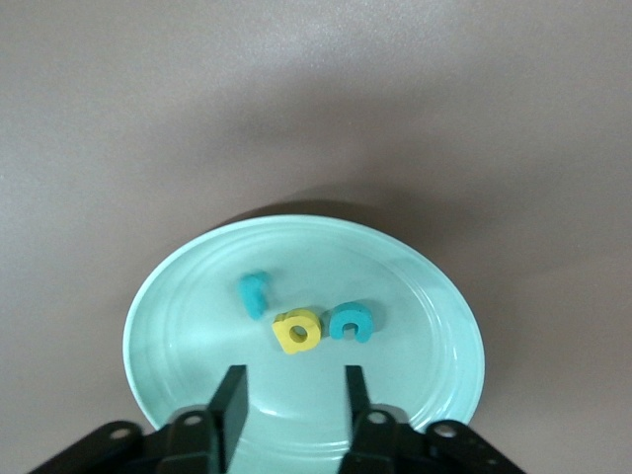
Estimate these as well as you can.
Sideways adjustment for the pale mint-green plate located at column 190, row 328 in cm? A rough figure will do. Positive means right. -6
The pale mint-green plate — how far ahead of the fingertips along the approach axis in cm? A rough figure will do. 6
